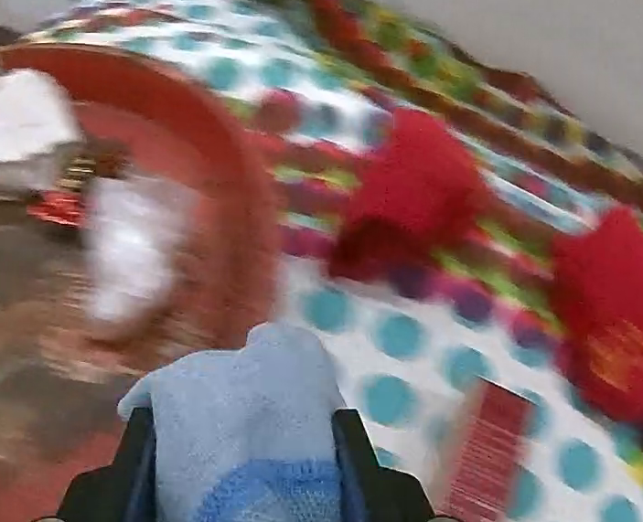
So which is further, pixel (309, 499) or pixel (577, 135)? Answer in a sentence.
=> My answer is pixel (577, 135).
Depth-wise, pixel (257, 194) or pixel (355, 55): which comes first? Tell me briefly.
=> Pixel (257, 194), it seems.
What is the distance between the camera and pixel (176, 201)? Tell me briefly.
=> Estimated at 9.2 inches.
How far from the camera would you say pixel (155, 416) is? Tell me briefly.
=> Approximately 4.1 inches.
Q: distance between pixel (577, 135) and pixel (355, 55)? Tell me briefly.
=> Roughly 6.8 inches in a straight line.
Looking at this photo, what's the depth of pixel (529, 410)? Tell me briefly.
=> 8.0 inches.
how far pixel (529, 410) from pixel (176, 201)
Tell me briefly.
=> Approximately 6.6 inches.
